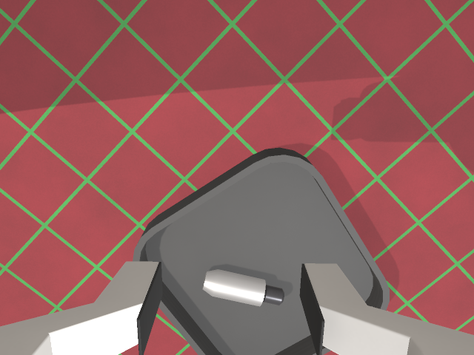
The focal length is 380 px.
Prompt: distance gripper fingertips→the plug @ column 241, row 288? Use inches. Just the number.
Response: 5.5

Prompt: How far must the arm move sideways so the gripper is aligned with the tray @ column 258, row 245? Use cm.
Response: right: 1.6

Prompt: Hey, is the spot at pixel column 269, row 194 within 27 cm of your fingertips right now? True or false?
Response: True.

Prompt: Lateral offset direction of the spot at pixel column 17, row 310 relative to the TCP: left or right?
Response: left

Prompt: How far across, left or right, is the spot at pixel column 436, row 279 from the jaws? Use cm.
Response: right: 13.9

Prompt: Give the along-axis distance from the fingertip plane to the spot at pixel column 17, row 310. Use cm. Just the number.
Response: 13.5

